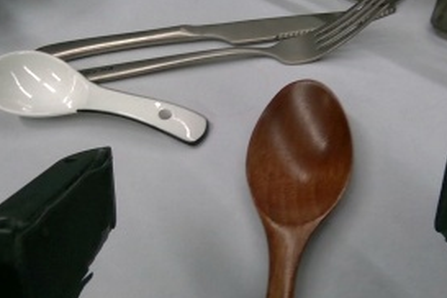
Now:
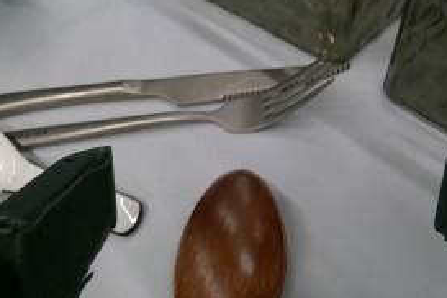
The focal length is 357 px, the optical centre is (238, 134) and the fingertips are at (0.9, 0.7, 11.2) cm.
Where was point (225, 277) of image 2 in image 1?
[293, 171]
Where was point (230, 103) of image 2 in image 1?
[283, 41]
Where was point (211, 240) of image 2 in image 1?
[280, 138]
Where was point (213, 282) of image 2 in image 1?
[283, 175]
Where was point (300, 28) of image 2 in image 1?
out of view
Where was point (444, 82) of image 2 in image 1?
out of view
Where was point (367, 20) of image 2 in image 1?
out of view
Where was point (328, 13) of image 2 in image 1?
out of view
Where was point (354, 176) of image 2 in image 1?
[408, 94]
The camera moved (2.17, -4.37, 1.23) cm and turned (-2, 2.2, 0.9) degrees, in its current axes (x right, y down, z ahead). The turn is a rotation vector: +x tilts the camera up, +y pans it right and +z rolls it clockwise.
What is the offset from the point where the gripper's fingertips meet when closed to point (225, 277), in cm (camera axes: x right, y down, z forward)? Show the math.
In image 1: (293, 171)
Lens distortion: small
Corrected for the turn = (293, 171) rotated by (2, -2.2, -0.9) degrees = (279, 158)
Shift in y = 158 - 277 = -119 px
Pixels from centre = 158 - 134 = 24 px
Depth = (focal length * move down - pixels from centre * move ahead) / shift = (357 * (-4.37) - 24 * 1.23) / (-119) = (-1560.09 - 29.52) / (-119) = -1589.61 / (-119) = 13.4 cm
Right of the camera = (x - centre x) * depth / focal length = (225 - 238) * 13.4 / 357 = -0.5 cm
Down from the camera = (y - centre y) * depth / focal length = (277 - 134) * 13.4 / 357 = 5.4 cm
Offset = (right, down, depth) - fingertips = (-0.5, 5.4, 13.4) - (0.9, 0.7, 11.2) = (-1.4, 4.7, 2.2) cm
Would the fingertips close on that exact spot? no
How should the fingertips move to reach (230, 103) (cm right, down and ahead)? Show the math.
In image 1: (283, 41)
Lens distortion: small
Corrected for the turn = (283, 41) rotated by (2, -2.2, -0.9) degrees = (268, 27)
Shift in y = 27 - 103 = -76 px
Pixels from centre = 27 - 134 = -107 px
Depth = (focal length * move down - pixels from centre * move ahead) / shift = (357 * (-4.37) - (-107) * 1.23) / (-76) = (-1560.09 - (-131.61)) / (-76) = -1428.48 / (-76) = 18.8 cm
Right of the camera = (x - centre x) * depth / focal length = (230 - 238) * 18.8 / 357 = -0.4 cm
Down from the camera = (y - centre y) * depth / focal length = (103 - 134) * 18.8 / 357 = -1.6 cm
Offset = (right, down, depth) - fingertips = (-0.4, -1.6, 18.8) - (0.9, 0.7, 11.2) = (-1.3, -2.3, 7.6) cm
Would the fingertips close on that exact spot? no
